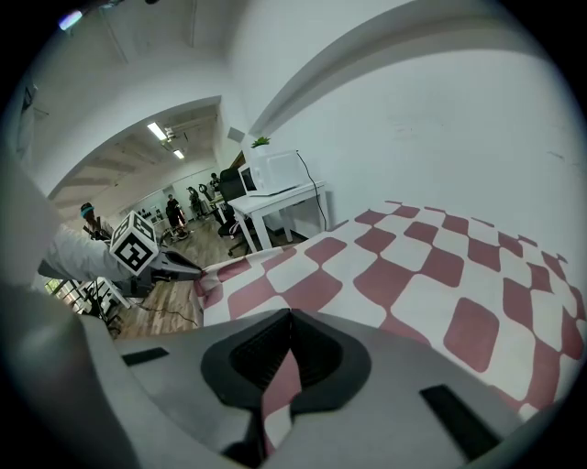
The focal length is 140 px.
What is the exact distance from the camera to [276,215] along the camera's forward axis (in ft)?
6.206

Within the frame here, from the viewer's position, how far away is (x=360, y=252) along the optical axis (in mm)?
244

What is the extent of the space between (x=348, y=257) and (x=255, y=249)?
1.471 metres

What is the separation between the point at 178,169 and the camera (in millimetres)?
4301

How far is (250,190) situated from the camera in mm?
1009

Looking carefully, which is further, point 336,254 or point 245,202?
point 245,202

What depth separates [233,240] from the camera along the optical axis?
2.404 metres

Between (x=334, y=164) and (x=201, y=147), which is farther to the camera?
(x=201, y=147)

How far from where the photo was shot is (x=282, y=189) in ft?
2.774

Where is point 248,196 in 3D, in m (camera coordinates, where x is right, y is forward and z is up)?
(-0.410, 1.170, 0.396)

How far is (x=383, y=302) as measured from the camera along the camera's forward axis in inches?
5.88

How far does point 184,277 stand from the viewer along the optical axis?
24.7cm

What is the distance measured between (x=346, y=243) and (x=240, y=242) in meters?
2.018

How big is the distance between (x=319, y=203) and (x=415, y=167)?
2.057 ft

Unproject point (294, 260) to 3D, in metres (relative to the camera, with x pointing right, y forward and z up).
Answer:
(0.002, 0.281, -0.041)

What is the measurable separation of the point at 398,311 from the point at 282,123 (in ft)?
4.908

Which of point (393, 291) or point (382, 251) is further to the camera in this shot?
point (382, 251)
